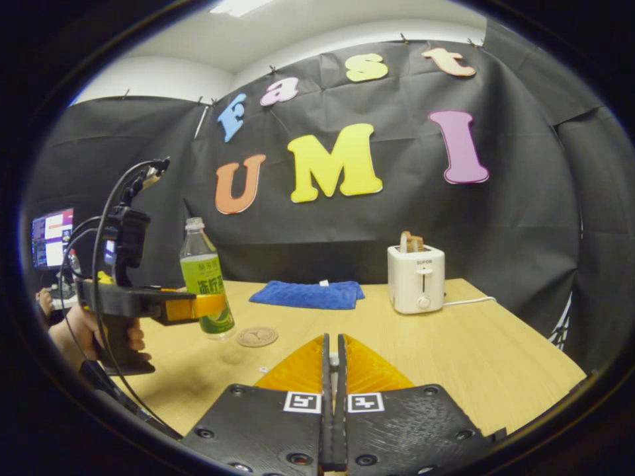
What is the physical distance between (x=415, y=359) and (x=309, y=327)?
245 mm

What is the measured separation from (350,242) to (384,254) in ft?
0.406

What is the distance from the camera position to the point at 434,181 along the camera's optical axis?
1.860 ft

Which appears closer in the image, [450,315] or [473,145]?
[450,315]

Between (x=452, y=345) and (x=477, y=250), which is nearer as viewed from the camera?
(x=452, y=345)

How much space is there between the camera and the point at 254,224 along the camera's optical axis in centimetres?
87.0

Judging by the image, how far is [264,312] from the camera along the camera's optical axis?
52.3cm

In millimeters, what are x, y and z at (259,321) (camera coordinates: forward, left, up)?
(463, 145, -229)

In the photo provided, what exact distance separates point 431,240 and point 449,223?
0.288 ft

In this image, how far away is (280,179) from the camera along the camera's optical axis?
834 mm

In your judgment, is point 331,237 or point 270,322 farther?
point 331,237

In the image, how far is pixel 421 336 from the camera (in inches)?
12.75

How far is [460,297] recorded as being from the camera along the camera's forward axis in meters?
0.458

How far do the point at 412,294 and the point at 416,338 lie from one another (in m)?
0.128

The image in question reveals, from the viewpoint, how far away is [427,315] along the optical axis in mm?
407

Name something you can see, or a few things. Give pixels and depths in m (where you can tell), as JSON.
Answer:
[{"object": "white toaster", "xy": [416, 277], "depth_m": 0.417}, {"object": "bottle", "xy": [206, 281]}, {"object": "blue cloth", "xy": [308, 294], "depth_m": 0.620}, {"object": "round coaster", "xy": [256, 336], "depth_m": 0.377}]

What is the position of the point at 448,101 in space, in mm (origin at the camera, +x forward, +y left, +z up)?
(506, -466, 592)

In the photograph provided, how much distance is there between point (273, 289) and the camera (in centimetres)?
69.3
